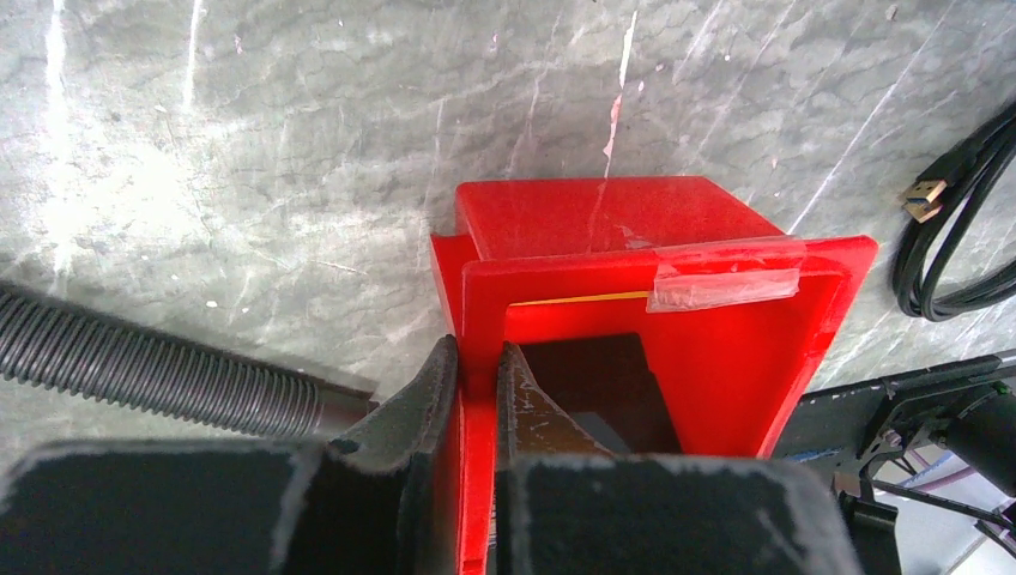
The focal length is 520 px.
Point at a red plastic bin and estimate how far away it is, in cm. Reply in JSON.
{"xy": [591, 256], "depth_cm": 12.8}
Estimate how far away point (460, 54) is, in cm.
16.5
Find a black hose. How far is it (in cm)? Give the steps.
Pixel: (72, 350)
Endpoints: (164, 413), (186, 342)
Apparent size = √((186 − 164)² + (413 − 342)²) = 74 px
Physical size ≈ 2.5 cm
Depth = focal length × physical size ÷ apparent size = 520 × 2.5 ÷ 74 = 17.6 cm
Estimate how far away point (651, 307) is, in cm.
13.6
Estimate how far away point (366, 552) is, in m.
0.055
